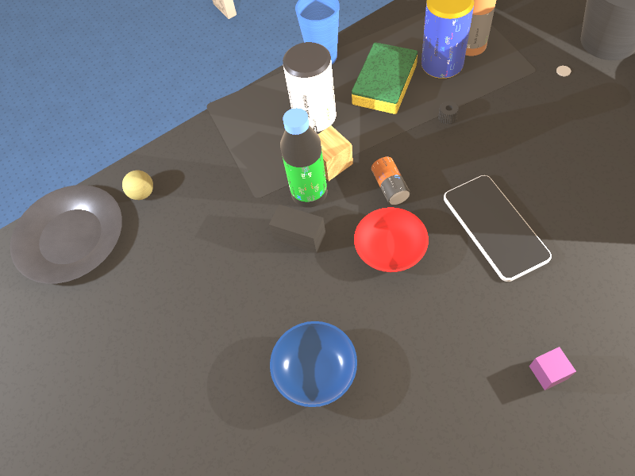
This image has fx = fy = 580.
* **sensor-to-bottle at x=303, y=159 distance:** 0.712 m
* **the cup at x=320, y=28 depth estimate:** 0.857 m
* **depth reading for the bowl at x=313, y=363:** 0.693 m
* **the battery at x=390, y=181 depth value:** 0.778 m
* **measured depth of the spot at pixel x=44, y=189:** 2.067 m
